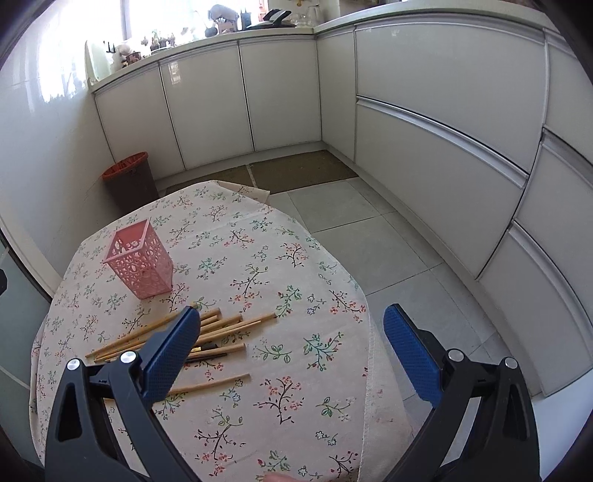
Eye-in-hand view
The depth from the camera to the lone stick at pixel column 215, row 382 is 22.1 centimeters.
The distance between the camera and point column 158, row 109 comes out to 85.8 centimeters.
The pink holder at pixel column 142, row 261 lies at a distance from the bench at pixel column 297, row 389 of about 26.0 centimeters.
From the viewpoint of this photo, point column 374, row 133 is 75.9 centimeters away.
